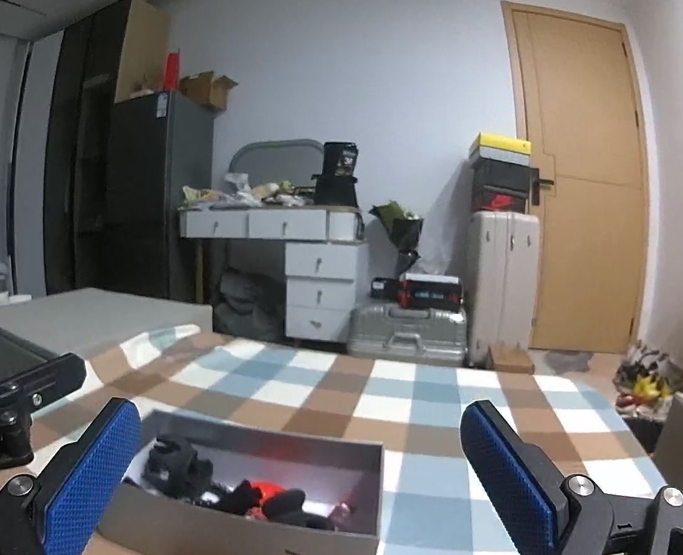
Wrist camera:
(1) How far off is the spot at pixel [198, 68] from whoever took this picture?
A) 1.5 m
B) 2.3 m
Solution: B) 2.3 m
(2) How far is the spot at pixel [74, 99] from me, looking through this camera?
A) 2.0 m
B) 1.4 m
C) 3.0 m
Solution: A) 2.0 m
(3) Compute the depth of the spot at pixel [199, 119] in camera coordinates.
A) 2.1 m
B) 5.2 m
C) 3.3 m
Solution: A) 2.1 m
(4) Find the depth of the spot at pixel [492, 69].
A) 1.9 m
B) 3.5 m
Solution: A) 1.9 m
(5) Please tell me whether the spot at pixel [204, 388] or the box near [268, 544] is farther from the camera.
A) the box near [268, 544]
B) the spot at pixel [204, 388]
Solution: B) the spot at pixel [204, 388]
